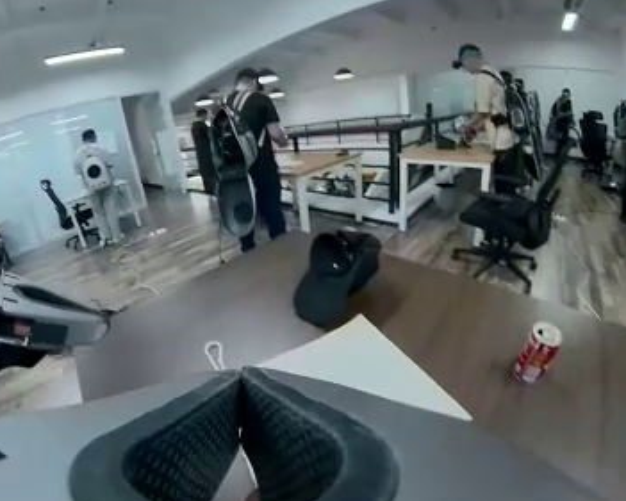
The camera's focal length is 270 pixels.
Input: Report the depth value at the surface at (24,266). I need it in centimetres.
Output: About 244.2 centimetres.
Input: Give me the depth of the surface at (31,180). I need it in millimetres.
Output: 2821 millimetres.
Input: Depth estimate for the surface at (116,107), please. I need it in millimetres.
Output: About 3700 millimetres.
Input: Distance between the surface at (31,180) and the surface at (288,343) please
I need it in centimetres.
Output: It comes to 525.3 centimetres.
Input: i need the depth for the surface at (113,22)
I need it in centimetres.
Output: Looks like 273.5 centimetres.
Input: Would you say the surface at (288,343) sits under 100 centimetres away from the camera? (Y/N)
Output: Y
